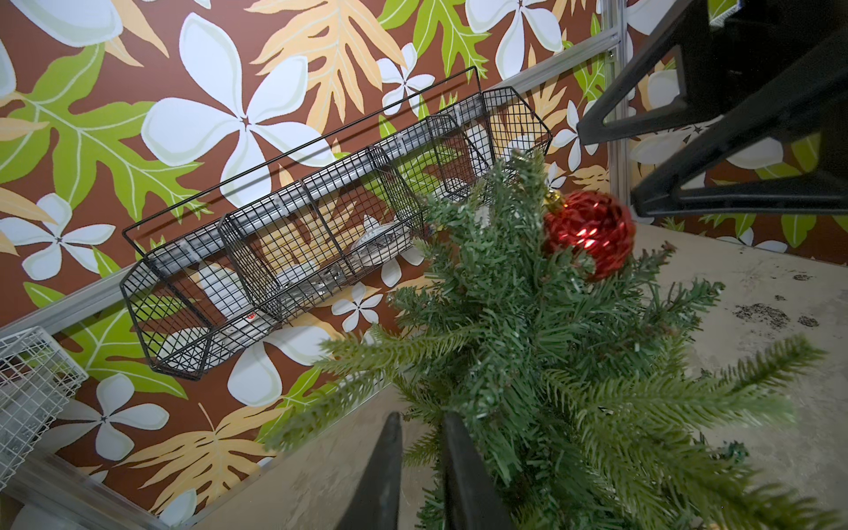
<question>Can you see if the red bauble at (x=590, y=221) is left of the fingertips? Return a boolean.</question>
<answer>false</answer>
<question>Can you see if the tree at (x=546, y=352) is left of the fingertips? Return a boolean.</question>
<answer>false</answer>
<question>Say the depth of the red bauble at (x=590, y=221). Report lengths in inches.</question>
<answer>6.8 inches</answer>
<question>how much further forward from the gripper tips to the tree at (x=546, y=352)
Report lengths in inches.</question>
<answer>3.5 inches</answer>
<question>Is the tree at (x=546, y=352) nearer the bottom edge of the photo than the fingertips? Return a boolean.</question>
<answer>false</answer>
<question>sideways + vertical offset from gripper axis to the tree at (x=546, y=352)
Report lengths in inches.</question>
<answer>right by 3.3 inches, then down by 2.0 inches</answer>
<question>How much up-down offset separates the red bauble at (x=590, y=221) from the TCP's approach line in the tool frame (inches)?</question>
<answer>up by 1.2 inches</answer>
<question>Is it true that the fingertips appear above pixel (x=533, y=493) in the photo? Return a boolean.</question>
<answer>true</answer>
